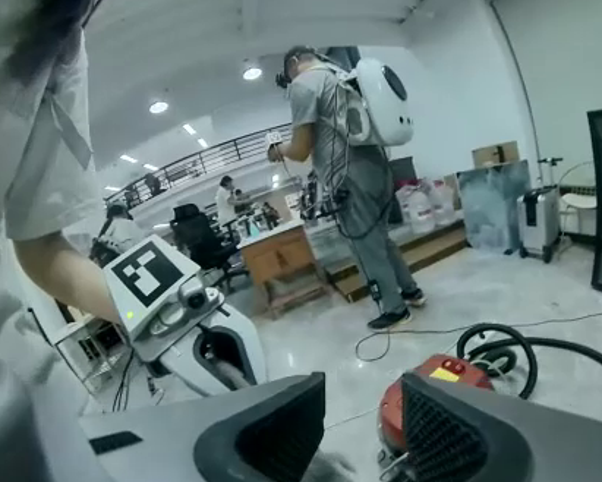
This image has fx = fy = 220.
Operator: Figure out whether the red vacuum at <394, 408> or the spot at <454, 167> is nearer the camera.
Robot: the red vacuum at <394, 408>
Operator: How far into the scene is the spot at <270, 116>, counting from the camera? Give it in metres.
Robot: 7.18 m
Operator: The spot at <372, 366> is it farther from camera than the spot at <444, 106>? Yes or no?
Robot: no
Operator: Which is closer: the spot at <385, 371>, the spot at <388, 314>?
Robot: the spot at <385, 371>
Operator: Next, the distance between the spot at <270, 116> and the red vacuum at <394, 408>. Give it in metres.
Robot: 8.27 m
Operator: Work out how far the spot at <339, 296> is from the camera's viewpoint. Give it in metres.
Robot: 2.02 m
